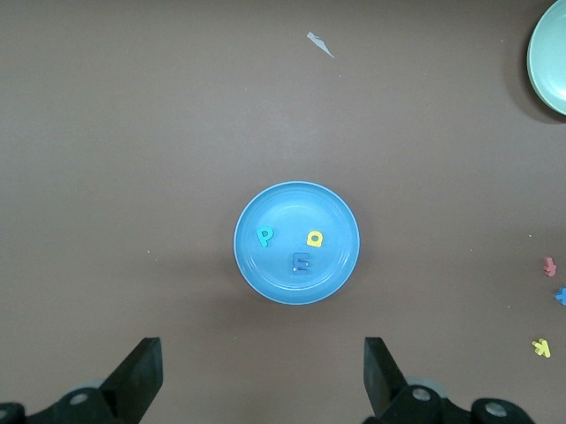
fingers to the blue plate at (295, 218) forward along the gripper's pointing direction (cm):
39.3
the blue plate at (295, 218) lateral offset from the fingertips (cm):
right 2.6
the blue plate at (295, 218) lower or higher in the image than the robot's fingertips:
higher
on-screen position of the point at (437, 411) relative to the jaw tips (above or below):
below
